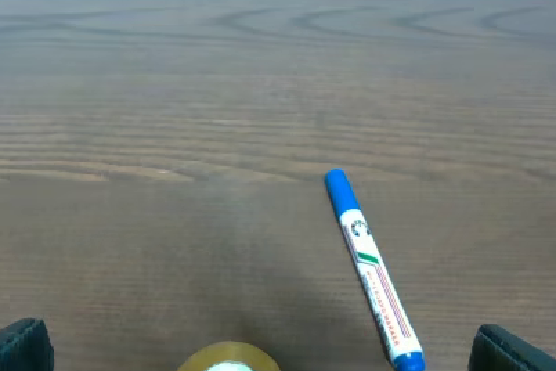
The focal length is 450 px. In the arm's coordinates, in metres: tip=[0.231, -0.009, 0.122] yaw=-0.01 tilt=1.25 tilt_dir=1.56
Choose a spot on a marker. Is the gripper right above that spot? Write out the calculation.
Marker: at (401, 345)
Going straight down, the gripper lands: below the image
Error right in the image ≈ 0.072 m
Error up in the image ≈ 0.061 m
Image right, in the arm's axes = (cos(yaw), sin(yaw)) = (cos(-0.01), sin(-0.01)) = (1.000, -0.010)
Image up, in the arm's axes = (-sin(yaw), cos(yaw)) = (0.010, 1.000)
Move = error right · image right + error up · image up = 0.072 · (1.000, -0.010) + 0.061 · (0.010, 1.000) = (0.073, 0.060) m
New position = tip + move = (0.231, -0.009) + (0.073, 0.060) = (0.304, 0.051) m
Length of the move = √(0.073² + 0.060²) = 0.094 m
Lined up (within 0.02 m)? 0.094 ≥ 0.02, so no
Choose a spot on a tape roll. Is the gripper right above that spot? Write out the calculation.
Tape roll: at (227, 364)
Going straight down, the gripper lands: below the image
Error right in the image ≈ -0.013 m
Error up in the image ≈ 0.050 m
Image right, in the arm's axes = (cos(yaw), sin(yaw)) = (cos(-0.01), sin(-0.01)) = (1.000, -0.010)
Image up, in the arm's axes = (-sin(yaw), cos(yaw)) = (0.010, 1.000)
Move = error right · image right + error up · image up = -0.013 · (1.000, -0.010) + 0.050 · (0.010, 1.000) = (-0.012, 0.050) m
New position = tip + move = (0.231, -0.009) + (-0.012, 0.050) = (0.219, 0.041) m
Length of the move = √((-0.012)² + 0.050²) = 0.051 m
Lined up (within 0.02 m)? 0.051 ≥ 0.02, so no
